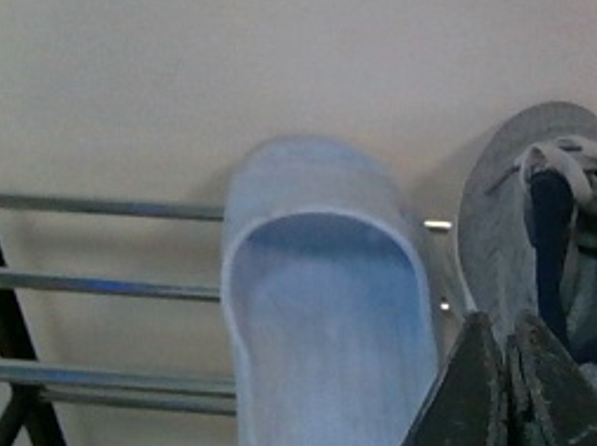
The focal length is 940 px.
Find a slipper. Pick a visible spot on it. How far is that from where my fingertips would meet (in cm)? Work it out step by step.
Where the fingertips would meet: pixel (501, 340), depth ≈ 10.0 cm
Slipper: pixel (324, 277), depth ≈ 44.1 cm
Forward = object depth − fingertip depth = 44.1 − 10.0 = 34.1 cm
Right of the fingertips ≈ -5.6 cm
Down from the fingertips ≈ 4.7 cm
Straight-line distance = √(forward² + right² + down²) = √(34.1² + (-5.6)² + 4.7²) = 34.9 cm
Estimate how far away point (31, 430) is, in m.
0.65
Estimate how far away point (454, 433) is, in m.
0.08
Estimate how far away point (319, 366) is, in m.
0.40
